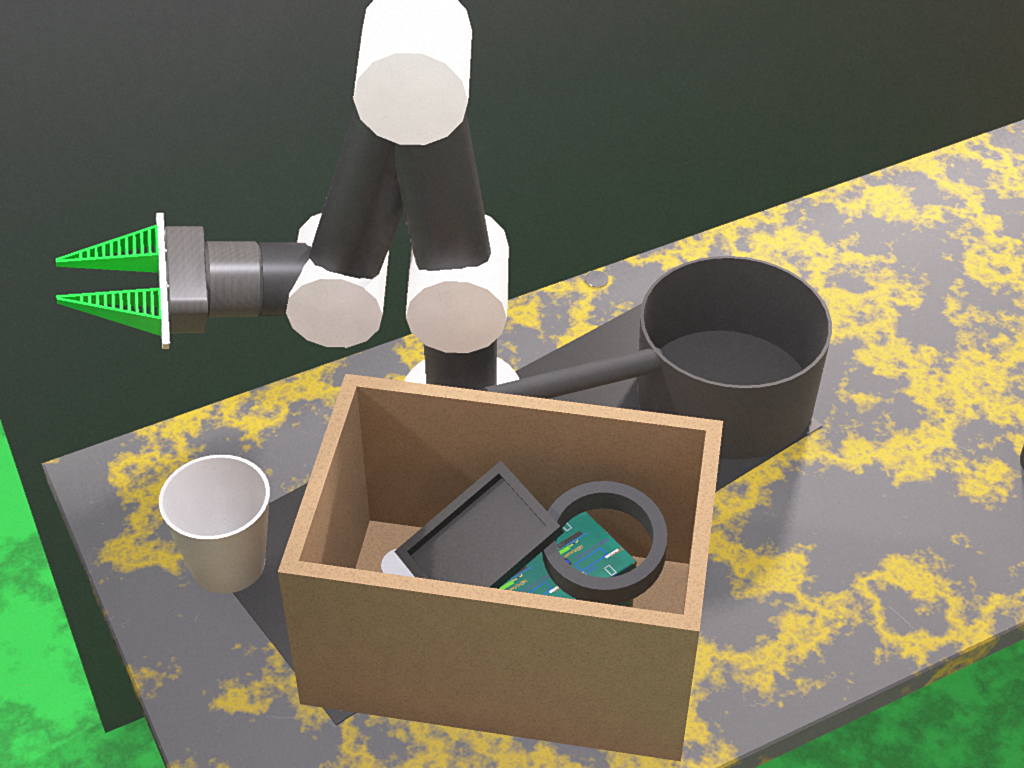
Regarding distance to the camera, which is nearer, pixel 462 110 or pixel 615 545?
pixel 462 110

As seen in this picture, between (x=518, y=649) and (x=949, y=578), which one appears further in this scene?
(x=949, y=578)

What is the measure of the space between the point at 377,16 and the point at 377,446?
13.69 inches

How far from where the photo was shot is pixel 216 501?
136.2cm

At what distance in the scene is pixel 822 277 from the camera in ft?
5.323

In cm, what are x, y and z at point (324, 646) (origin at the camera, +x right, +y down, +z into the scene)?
(-14.0, 19.6, 120.9)

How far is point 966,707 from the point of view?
224.6cm

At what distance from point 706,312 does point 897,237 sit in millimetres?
257

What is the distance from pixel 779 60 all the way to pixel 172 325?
0.913m

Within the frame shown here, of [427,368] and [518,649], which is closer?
[518,649]

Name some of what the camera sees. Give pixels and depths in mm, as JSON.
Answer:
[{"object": "pot", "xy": [718, 343], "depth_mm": 1549}]

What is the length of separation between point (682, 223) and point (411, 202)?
86.1 cm

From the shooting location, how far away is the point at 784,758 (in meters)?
2.190

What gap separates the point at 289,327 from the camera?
1875 millimetres

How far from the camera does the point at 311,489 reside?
120.5 centimetres

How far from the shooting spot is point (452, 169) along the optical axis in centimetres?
125.0

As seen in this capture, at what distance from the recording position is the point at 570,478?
4.310 ft

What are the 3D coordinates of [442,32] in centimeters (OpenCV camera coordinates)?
(-5.1, -25.6, 118.0)
